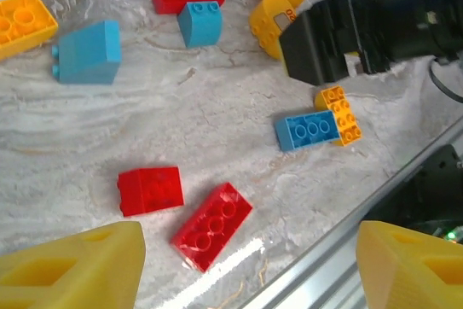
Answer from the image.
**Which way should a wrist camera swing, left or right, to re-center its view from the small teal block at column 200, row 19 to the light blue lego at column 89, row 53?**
left

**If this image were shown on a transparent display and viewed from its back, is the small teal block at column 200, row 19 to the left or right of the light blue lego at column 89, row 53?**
left

